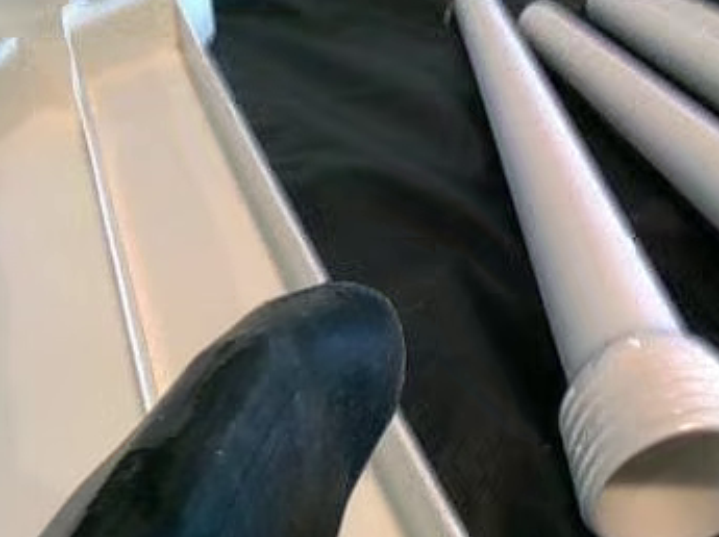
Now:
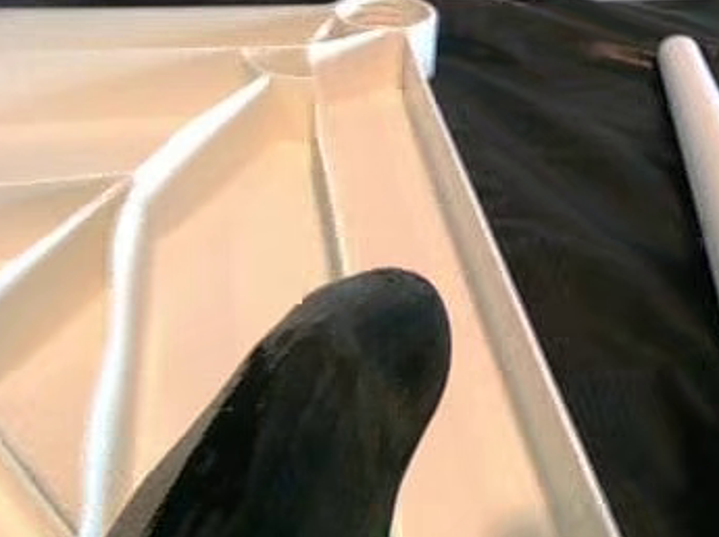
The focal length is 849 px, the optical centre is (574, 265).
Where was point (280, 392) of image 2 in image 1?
on the gripper
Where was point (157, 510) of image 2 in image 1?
on the gripper
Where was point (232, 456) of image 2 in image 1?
on the gripper
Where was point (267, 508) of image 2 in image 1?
on the gripper
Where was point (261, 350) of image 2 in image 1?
on the gripper
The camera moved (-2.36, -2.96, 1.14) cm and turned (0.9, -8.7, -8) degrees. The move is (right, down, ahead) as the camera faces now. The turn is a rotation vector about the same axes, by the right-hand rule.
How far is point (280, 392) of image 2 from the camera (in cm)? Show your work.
Same point in image 1: it moves with the camera, so can't triangulate
Depth: about 6.8 cm
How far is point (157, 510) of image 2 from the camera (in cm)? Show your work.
Same point in image 1: it moves with the camera, so can't triangulate
Depth: about 6.0 cm
